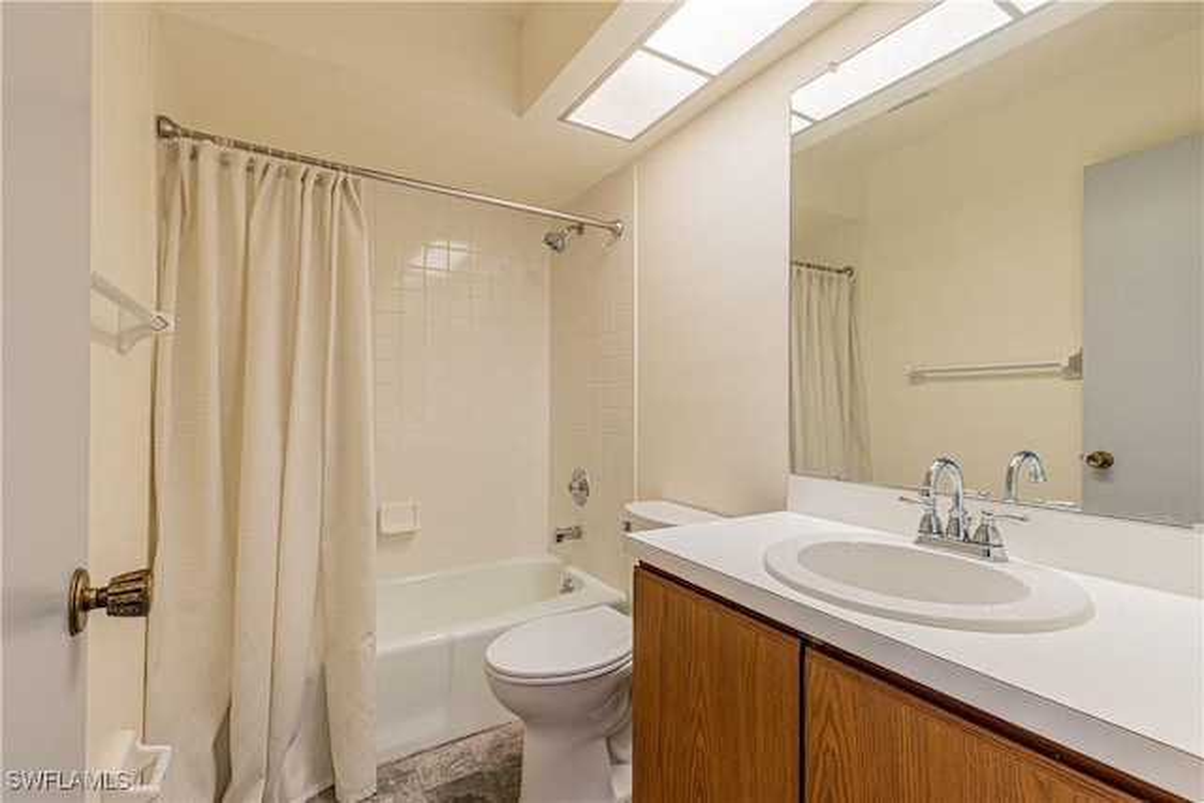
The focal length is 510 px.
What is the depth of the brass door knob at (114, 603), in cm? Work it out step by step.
Edges: (67, 601), (152, 601)
Actual size ≈ 9.3 cm
Apparent size = 152 − 67 = 85 px
Depth = focal length × actual size ÷ apparent size = 510 × 9.3 ÷ 85 = 55.8 cm
